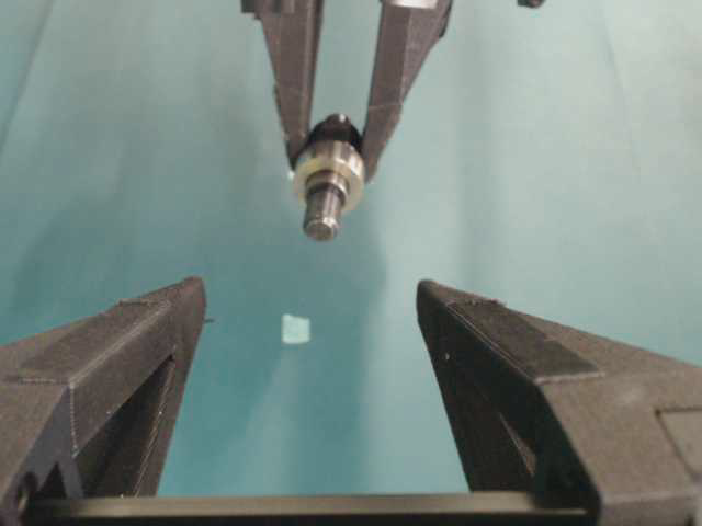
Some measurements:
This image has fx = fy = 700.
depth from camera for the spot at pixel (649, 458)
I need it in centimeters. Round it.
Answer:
7 cm from the camera.
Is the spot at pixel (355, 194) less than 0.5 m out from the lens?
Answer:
yes
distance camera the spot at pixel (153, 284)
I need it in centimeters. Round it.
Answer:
Somewhere near 32 cm.
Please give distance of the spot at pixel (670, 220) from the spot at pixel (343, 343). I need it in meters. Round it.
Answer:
That's roughly 0.20 m.
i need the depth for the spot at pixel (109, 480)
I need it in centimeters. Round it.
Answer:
12 cm, roughly.
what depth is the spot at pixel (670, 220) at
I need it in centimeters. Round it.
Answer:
The depth is 38 cm.
